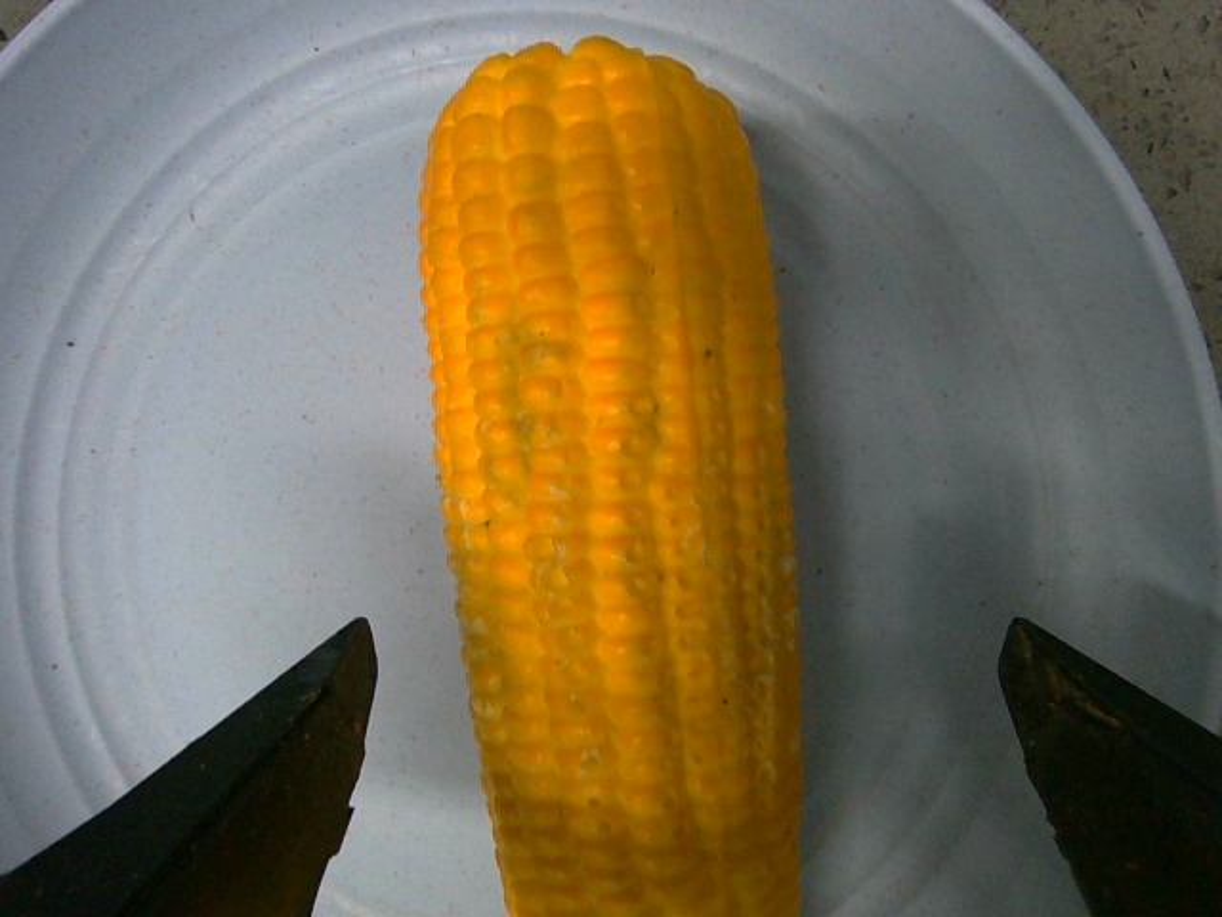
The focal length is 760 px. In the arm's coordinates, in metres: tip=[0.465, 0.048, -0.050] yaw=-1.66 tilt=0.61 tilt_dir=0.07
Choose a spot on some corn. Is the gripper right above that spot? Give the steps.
Corn: at (600, 300)
Spot straight below the gripper: (671, 638)
Gap right in the picture ≈ -0.009 m
Gap up in the picture ≈ 0.041 m
Picture right, in the arm's axes = (cos(yaw), sin(yaw)) = (cos(-1.66), sin(-1.66)) = (-0.089, -0.996)
Picture up, in the arm's axes = (-sin(yaw), cos(yaw)) = (0.996, -0.089)
Move = gap right * picture right + gap up * picture up = -0.009 * (-0.089, -0.996) + 0.041 * (0.996, -0.089) = (0.042, 0.005) m
Goal = tip + move = (0.465, 0.048) + (0.042, 0.005) = (0.507, 0.053) m
Length of the move = sqrt(0.042^2 + 0.005^2) = 0.042 m
Lined up (within 0.02 m)? 0.042 >= 0.02, so no
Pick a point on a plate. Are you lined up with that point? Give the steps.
Plate: at (218, 488)
Spot straight below the gripper: (671, 638)
Gap right in the picture ≈ -0.086 m
Gap up in the picture ≈ 0.020 m
Picture right, in the arm's axes = (cos(yaw), sin(yaw)) = (cos(-1.66), sin(-1.66)) = (-0.089, -0.996)
Picture up, in the arm's axes = (-sin(yaw), cos(yaw)) = (0.996, -0.089)
Move = gap right * picture right + gap up * picture up = -0.086 * (-0.089, -0.996) + 0.020 * (0.996, -0.089) = (0.028, 0.084) m
Goal = tip + move = (0.465, 0.048) + (0.028, 0.084) = (0.493, 0.132) m
Length of the move = sqrt(0.028^2 + 0.084^2) = 0.089 m
Lined up (within 0.02 m)? 0.089 >= 0.02, so no
